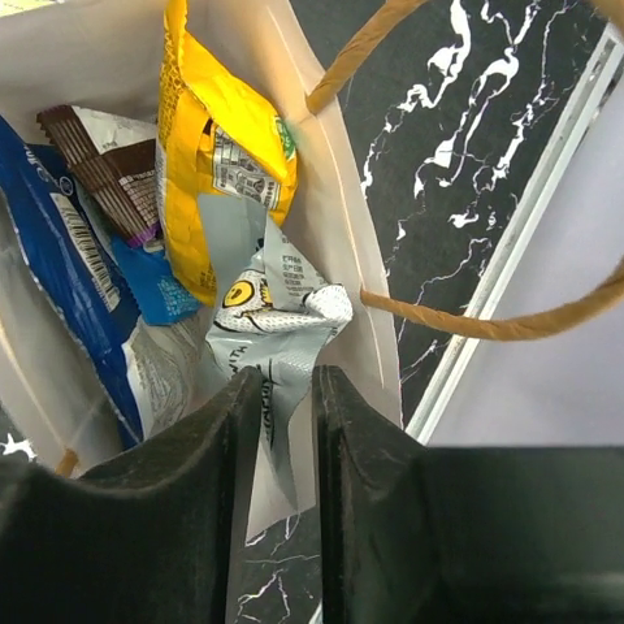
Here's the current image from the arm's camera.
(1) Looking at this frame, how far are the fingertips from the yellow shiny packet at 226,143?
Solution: The yellow shiny packet at 226,143 is located 72 millimeters from the end effector's fingertips.
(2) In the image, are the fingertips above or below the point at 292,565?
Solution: The fingertips appear above the point at 292,565 in the image.
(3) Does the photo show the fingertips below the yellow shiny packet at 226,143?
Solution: Yes.
